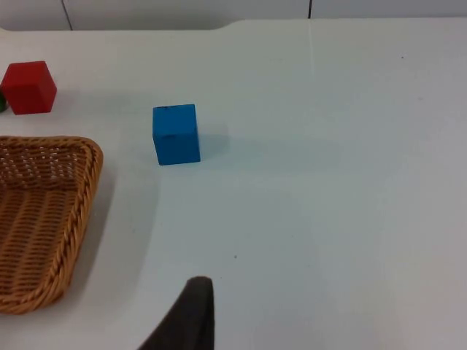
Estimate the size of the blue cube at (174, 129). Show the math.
True span ≈ 6.9 cm
Edges: (172, 106), (178, 164)
Span in the image = √((178 - 172)² + (164 - 106)²) = 58 px
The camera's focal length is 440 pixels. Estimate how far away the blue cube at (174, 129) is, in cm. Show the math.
Distance from the camera = focal length · true span / span in the image = 440 · 6.9 / 58 = 52.3 cm
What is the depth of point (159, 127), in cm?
50.0
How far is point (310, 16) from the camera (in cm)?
73.1
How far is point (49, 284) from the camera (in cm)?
36.5
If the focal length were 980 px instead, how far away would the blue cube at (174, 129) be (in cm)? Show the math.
Distance from the camera = focal length · true span / span in the image = 980 · 6.9 / 58 = 116.6 cm
